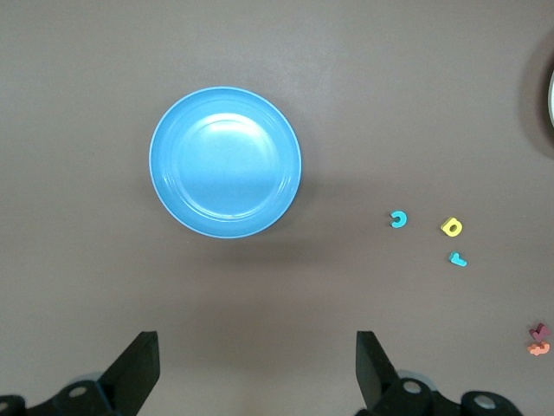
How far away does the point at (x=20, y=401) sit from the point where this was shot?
Its depth is about 9.7cm.

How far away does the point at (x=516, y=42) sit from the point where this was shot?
Its depth is about 43.2cm.

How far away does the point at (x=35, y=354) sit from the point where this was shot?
Its depth is about 53.3cm.

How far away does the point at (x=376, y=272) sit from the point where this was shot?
Its depth is about 50.8cm.

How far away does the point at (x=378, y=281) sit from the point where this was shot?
Its depth is about 51.2cm.

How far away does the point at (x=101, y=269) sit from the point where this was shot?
Its depth is about 49.9cm.

